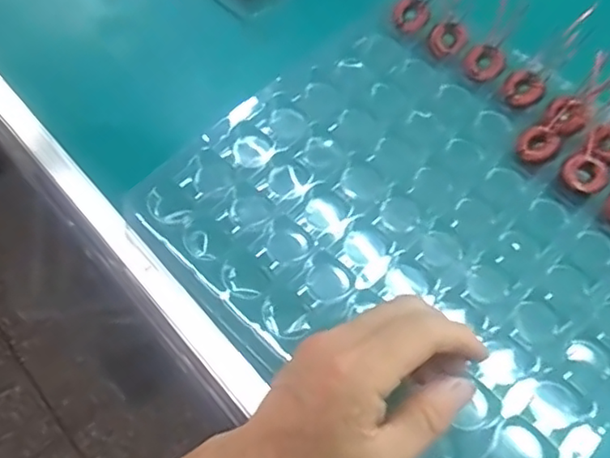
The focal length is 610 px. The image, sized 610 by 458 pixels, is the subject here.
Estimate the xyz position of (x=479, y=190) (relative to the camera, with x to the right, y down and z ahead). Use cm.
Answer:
(11.5, -2.5, 40.8)

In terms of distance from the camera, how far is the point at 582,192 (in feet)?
1.312

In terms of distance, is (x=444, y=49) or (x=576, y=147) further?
(x=444, y=49)

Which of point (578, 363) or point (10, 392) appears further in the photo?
point (10, 392)

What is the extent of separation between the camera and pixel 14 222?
1136 millimetres

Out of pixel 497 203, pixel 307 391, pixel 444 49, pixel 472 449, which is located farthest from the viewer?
pixel 444 49

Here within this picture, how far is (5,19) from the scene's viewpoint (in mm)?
468

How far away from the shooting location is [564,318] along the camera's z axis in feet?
1.182

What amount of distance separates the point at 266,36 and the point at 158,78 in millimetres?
94

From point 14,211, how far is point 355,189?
94.3cm

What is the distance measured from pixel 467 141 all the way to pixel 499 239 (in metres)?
0.074

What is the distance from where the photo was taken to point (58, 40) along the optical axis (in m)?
0.463

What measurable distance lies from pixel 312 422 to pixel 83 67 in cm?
34.6

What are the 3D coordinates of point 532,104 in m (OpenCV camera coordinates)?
(0.158, -0.087, 0.434)

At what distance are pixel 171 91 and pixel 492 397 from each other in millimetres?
337

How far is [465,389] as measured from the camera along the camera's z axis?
28.4cm

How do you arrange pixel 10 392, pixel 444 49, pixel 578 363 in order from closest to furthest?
1. pixel 578 363
2. pixel 444 49
3. pixel 10 392

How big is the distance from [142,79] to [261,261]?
21.4 centimetres

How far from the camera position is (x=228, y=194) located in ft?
1.238

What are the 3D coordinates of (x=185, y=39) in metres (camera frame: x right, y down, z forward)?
(-0.095, -0.151, 0.481)

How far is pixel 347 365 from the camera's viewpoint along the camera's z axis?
0.871 feet

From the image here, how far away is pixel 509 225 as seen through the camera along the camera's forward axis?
0.397 m

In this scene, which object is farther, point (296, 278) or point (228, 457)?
point (296, 278)
